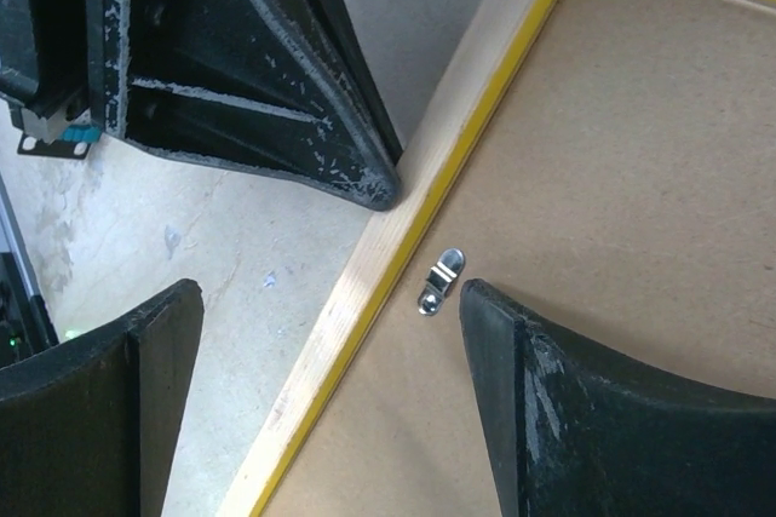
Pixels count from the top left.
Input: In gripper-forward terms, how far away is the small clip at (442, 275) from the tips?
Output: 8 mm.
Input: How far to the left or right of where the gripper is pointing is the brown board at (642, 208)?
Output: Right by 73 mm.
Input: To center the gripper on the small clip at (442, 275), go left or right?
Output: Right.
